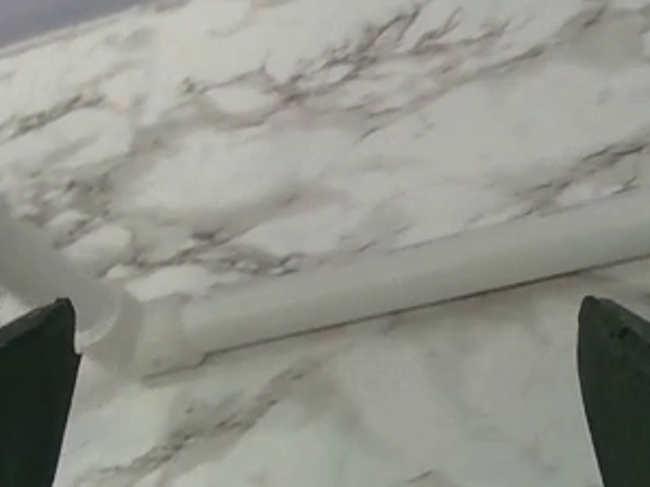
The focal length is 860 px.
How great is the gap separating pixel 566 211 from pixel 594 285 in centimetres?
3.4

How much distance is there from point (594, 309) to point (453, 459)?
198 mm

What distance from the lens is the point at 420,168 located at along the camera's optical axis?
40.5 cm

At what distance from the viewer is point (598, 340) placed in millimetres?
133

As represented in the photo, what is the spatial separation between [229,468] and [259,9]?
290 millimetres

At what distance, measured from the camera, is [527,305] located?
0.344 metres

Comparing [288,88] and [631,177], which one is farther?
[288,88]

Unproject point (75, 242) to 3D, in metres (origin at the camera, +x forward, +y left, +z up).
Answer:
(0.482, 0.140, 0.001)

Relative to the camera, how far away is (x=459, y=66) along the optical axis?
42.9 cm

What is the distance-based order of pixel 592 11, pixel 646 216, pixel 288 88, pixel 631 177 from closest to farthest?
pixel 646 216 < pixel 631 177 < pixel 592 11 < pixel 288 88

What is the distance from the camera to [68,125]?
54.5 centimetres

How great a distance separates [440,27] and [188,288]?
0.626 ft

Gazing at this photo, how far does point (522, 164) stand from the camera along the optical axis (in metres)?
0.381

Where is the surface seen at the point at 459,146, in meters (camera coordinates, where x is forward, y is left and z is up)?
(0.402, -0.064, 0.046)

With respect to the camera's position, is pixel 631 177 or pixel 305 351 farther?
pixel 305 351

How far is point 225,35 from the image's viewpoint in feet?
1.726

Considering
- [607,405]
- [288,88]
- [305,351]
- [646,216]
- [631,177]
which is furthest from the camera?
[288,88]

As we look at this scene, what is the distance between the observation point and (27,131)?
562mm

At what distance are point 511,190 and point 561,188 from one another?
23mm

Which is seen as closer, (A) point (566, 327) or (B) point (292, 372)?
(A) point (566, 327)

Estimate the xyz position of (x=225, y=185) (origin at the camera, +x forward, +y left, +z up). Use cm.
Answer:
(45.5, 5.3, 3.1)

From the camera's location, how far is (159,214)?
1.525 ft

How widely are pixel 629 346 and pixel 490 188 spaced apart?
26.8 cm
